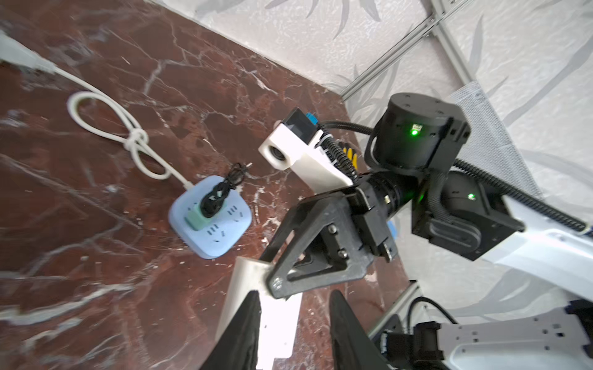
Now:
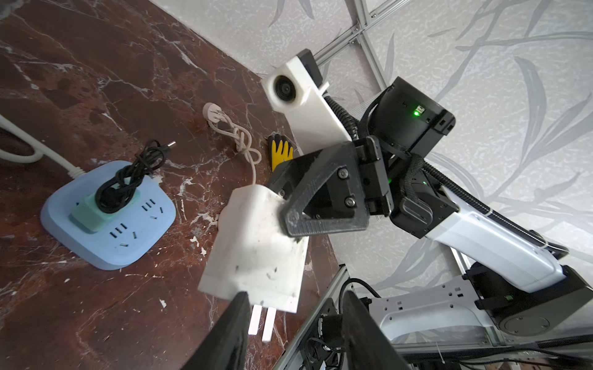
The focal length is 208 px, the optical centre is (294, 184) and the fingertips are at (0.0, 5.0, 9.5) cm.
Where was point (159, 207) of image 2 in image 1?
[240, 212]
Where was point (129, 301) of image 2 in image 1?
[218, 284]
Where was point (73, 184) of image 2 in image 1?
[186, 194]
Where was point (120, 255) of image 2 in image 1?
[214, 248]
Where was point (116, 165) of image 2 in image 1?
[212, 179]
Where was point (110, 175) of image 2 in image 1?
[209, 189]
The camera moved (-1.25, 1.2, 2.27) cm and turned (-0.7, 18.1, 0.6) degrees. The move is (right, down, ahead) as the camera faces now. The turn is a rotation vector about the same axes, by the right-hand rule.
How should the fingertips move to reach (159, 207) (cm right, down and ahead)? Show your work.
In image 1: (240, 212)
Lens distortion: small
Without the rotation = (240, 212) rotated by (0.7, -18.1, -0.6) degrees = (161, 214)
Shift in y = 214 - 207 = 7 px, too small to triangulate
Depth by eye: about 26.9 cm
Right of the camera: about -17.5 cm
Down from the camera: about 2.8 cm
Offset = (right, down, depth) - fingertips = (-17.5, 2.8, 26.9) - (0.0, 5.0, 9.5) = (-17.5, -2.2, 17.4) cm
Is that point where the fingertips would close? no
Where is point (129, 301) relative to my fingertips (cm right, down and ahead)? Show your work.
In image 1: (218, 284)
Lens distortion: small
Without the rotation = (218, 284) rotated by (0.7, -18.1, -0.6) degrees = (133, 301)
Shift in x = 133 - 129 = 4 px, too small to triangulate
Depth by eye: about 23.4 cm
Right of the camera: about -18.7 cm
Down from the camera: about 12.4 cm
Offset = (right, down, depth) - fingertips = (-18.7, 12.4, 23.4) - (0.0, 5.0, 9.5) = (-18.7, 7.4, 13.9) cm
Is that point where the fingertips would close? no
